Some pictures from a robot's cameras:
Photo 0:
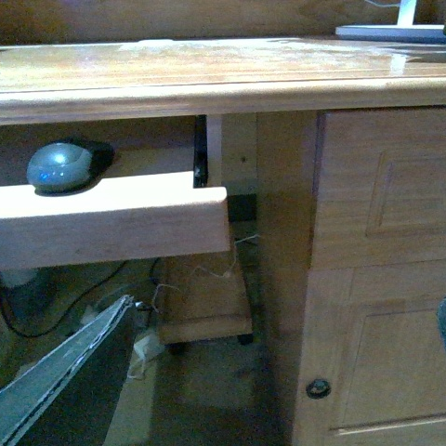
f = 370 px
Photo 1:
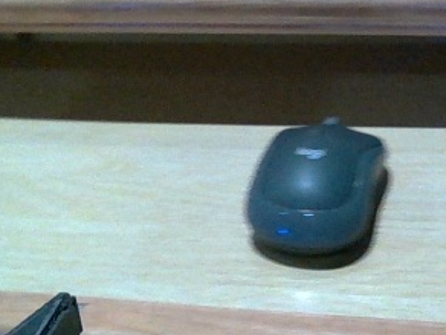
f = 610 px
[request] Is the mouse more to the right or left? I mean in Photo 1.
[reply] right
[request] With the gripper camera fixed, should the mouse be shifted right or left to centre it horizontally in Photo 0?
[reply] right
